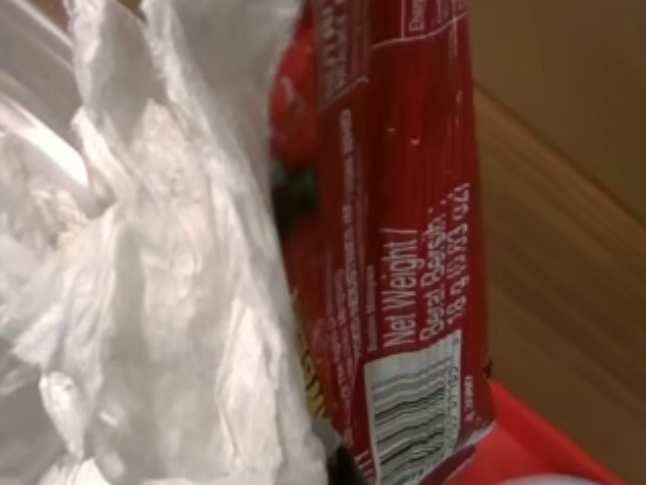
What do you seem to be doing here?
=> Possibly handling or sorting packaging or litter
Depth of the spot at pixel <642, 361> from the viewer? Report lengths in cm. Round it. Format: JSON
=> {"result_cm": 39}
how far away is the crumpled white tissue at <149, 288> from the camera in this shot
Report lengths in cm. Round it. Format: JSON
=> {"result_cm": 9}
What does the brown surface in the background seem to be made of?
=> Wood or a wood-look material
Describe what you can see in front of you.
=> A crumpled, whitish, thin material fills the left side of the view, next to a red printed packet with a barcode and white lettering. Part of a bright red object shows at the lower right, and a brown, wood-like surface lies behind.
